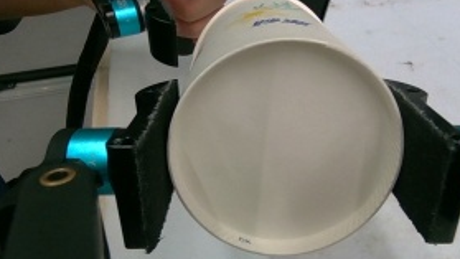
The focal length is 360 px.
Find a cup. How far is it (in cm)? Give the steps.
Location: (286, 127)
Endpoints: (195, 218), (352, 54)
Apparent size = sqrt((352 - 195)^2 + (218 - 54)^2) = 227 px
Real size ≈ 5.2 cm
Depth = focal length * real size / apparent size = 360 * 5.2 / 227 = 8.2 cm
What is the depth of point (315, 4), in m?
0.177
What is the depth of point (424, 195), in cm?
7.9
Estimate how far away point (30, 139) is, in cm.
117.8
